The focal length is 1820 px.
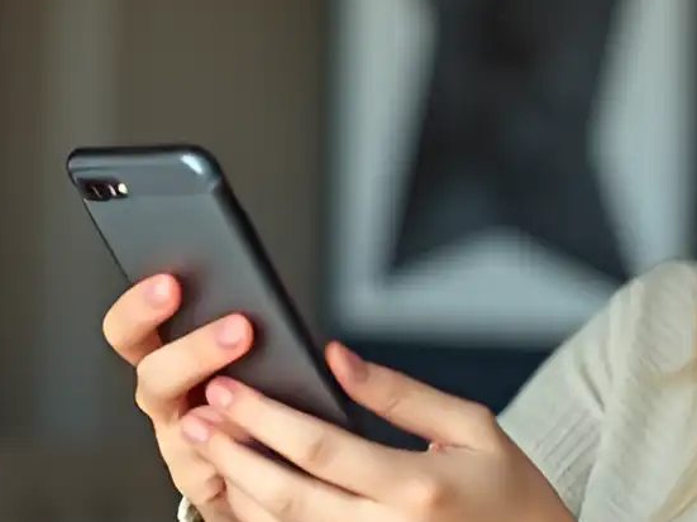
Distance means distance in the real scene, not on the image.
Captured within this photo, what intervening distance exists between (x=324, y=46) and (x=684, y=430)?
334 centimetres

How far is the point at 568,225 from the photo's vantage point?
400cm

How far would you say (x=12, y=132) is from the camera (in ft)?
14.1

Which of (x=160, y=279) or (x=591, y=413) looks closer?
(x=160, y=279)

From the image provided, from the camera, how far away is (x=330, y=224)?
4.42 m

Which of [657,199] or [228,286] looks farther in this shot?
[657,199]

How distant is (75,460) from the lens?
296cm

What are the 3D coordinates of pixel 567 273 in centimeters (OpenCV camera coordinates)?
(48, 3, 402)

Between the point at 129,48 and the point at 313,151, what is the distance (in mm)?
556

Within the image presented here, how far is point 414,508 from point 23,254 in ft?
11.8

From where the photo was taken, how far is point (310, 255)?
4586mm

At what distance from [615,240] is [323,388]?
3059 millimetres

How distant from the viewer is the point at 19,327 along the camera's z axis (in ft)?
14.3

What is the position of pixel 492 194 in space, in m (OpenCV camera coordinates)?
(0.33, -0.15, 4.11)

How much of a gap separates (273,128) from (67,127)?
1.69ft

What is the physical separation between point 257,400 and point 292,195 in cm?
369

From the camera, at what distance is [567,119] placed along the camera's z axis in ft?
13.1

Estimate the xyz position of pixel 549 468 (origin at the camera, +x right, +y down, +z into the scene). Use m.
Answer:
(0.15, 0.16, 1.39)

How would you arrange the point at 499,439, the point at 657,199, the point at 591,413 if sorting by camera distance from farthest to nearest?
the point at 657,199, the point at 591,413, the point at 499,439

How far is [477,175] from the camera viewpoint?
413 centimetres

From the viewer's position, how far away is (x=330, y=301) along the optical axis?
441cm

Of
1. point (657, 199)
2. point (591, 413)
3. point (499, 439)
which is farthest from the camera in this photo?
point (657, 199)

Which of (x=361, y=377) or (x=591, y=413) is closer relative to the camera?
(x=361, y=377)
